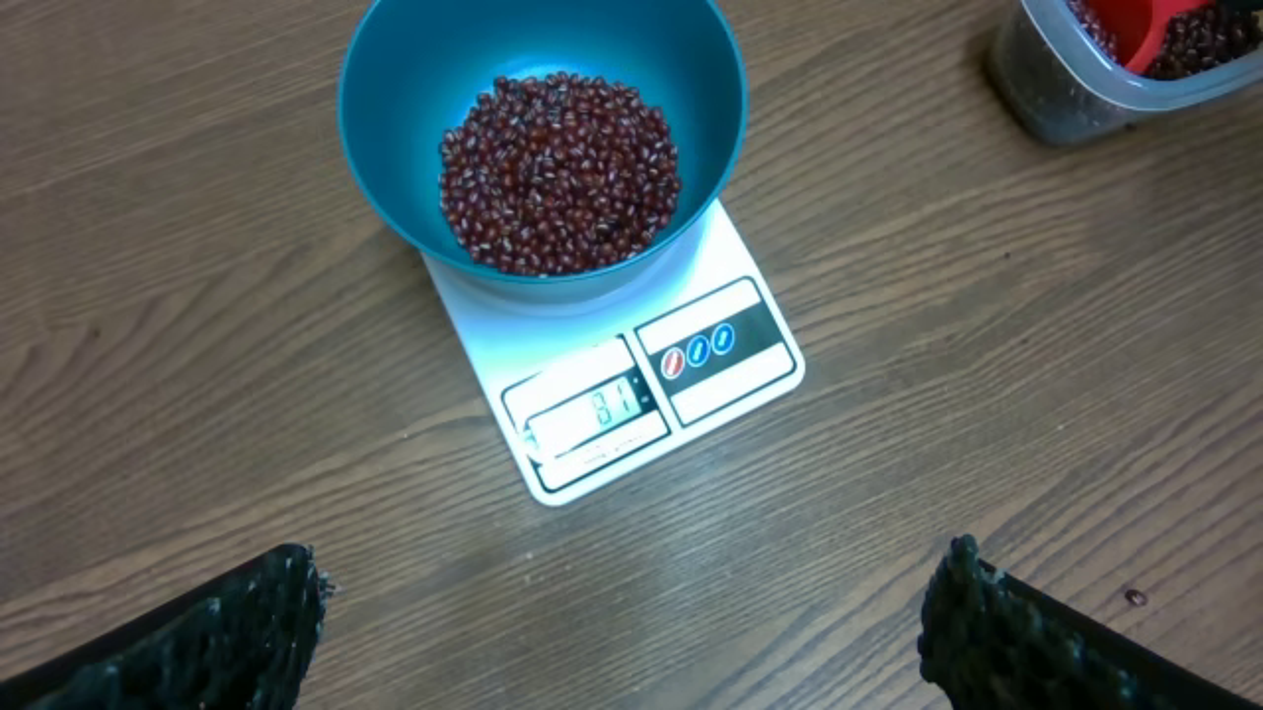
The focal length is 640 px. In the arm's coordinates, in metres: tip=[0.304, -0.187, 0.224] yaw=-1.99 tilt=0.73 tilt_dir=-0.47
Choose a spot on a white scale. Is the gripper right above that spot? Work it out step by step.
White scale: pixel (620, 373)
Spot straight below the gripper: (610, 549)
Offset right in the image ≈ 0.003 m
Offset up in the image ≈ 0.084 m
Image right, in the arm's axes = (cos(yaw), sin(yaw)) = (cos(-1.99), sin(-1.99)) = (-0.407, -0.913)
Image up, in the arm's axes = (-sin(yaw), cos(yaw)) = (0.913, -0.407)
Move = offset right × image right + offset up × image up = 0.003 × (-0.407, -0.913) + 0.084 × (0.913, -0.407) = (0.075, -0.037) m
New position = tip + move = (0.304, -0.187) + (0.075, -0.037) = (0.379, -0.224) m
Distance to move = √(0.075² + (-0.037)²) = 0.084 m
Lined up (within 0.02 m)? 0.084 ≥ 0.02, so no
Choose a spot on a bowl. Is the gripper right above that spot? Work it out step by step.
Bowl: pixel (431, 50)
Spot straight below the gripper: (610, 549)
Offset right in the image ≈ -0.089 m
Offset up in the image ≈ 0.223 m
Image right, in the arm's axes = (cos(yaw), sin(yaw)) = (cos(-1.99), sin(-1.99)) = (-0.407, -0.913)
Image up, in the arm's axes = (-sin(yaw), cos(yaw)) = (0.913, -0.407)
Move = offset right × image right + offset up × image up = -0.089 × (-0.407, -0.913) + 0.223 × (0.913, -0.407) = (0.240, -0.010) m
New position = tip + move = (0.304, -0.187) + (0.240, -0.010) = (0.544, -0.197) m
Distance to move = √(0.240² + (-0.010)²) = 0.240 m
Lined up (within 0.02 m)? 0.240 ≥ 0.02, so no
